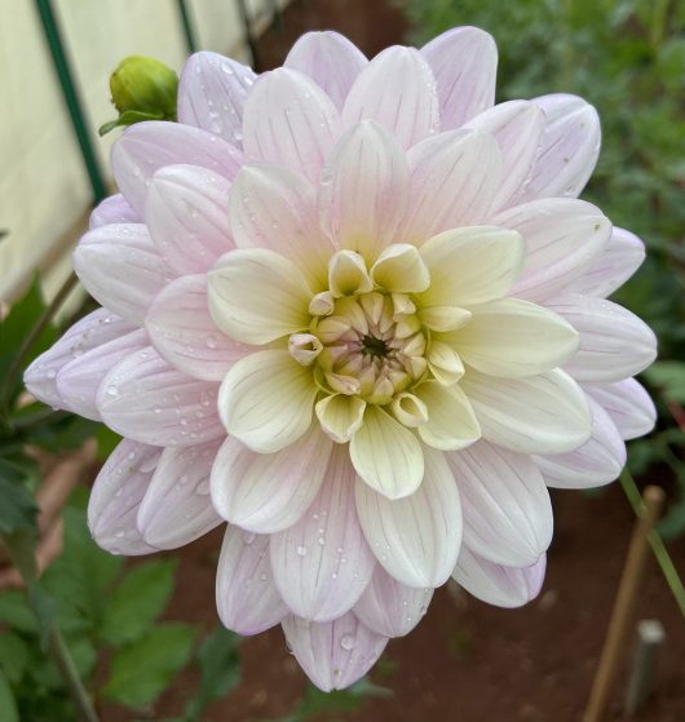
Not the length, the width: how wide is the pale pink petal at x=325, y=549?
roughly 0.024 m

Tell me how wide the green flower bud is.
roughly 0.019 m

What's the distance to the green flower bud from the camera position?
roughly 0.382 m

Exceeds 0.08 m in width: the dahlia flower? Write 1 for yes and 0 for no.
1

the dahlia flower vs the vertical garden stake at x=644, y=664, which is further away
the vertical garden stake

